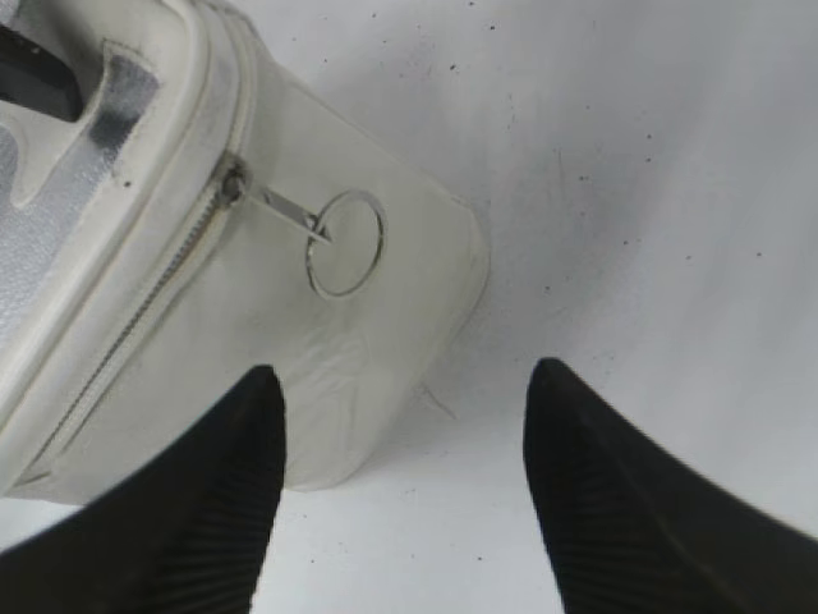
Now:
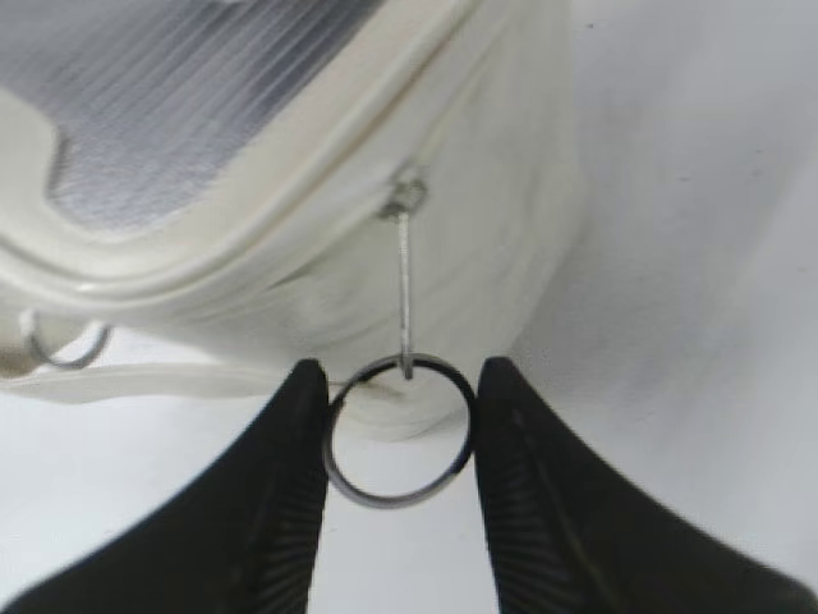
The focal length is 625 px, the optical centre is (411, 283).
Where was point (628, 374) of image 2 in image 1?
hidden
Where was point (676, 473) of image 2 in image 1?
hidden
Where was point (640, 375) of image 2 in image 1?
hidden
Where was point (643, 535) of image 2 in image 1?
on the gripper
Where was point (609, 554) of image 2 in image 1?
on the gripper
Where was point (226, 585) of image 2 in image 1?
on the gripper
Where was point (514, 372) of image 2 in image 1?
on the gripper
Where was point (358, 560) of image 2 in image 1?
out of view
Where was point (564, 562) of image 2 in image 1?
on the gripper
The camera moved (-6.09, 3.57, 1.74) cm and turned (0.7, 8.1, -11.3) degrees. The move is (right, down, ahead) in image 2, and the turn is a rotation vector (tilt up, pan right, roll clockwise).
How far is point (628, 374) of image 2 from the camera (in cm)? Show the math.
In image 1: hidden, so can't triangulate
Estimated depth ~ 17.6 cm
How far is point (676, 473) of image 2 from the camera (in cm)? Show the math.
In image 1: hidden, so can't triangulate
Estimated depth ~ 16.5 cm
